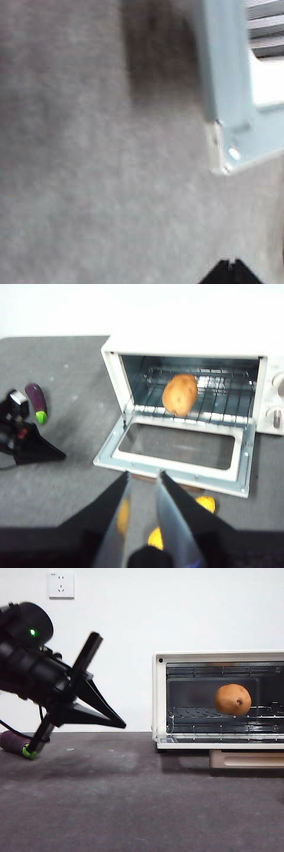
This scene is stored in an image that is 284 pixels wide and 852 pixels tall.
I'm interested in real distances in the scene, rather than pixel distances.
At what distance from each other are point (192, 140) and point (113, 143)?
55mm

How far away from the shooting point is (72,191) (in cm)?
18.4

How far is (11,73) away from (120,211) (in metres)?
0.070

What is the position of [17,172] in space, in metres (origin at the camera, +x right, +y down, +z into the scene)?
(-0.039, 0.010, 0.167)

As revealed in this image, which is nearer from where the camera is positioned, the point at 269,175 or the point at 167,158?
the point at 167,158

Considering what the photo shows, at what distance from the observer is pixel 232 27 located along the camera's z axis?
0.179 m

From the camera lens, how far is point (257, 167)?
0.970ft

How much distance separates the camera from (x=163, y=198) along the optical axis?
8.82 inches

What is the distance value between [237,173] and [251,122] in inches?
3.51

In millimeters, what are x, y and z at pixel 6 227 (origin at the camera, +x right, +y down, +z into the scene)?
(-42, 28, 164)

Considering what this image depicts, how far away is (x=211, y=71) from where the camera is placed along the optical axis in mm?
171

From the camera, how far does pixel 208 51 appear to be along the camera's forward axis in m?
0.170

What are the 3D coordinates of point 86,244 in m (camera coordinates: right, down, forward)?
(-0.021, 0.039, 0.189)

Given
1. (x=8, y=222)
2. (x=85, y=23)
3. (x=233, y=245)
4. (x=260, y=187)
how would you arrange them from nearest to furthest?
1. (x=8, y=222)
2. (x=85, y=23)
3. (x=233, y=245)
4. (x=260, y=187)

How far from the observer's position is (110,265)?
198 mm

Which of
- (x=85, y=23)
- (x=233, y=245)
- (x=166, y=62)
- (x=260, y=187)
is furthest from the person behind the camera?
(x=260, y=187)

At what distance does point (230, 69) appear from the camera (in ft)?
0.588

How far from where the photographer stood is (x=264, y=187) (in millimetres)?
303

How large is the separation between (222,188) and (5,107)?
0.135 meters

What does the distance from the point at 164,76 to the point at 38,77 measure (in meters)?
0.068

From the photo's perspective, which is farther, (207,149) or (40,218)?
(207,149)

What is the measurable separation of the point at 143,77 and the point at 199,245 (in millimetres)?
92
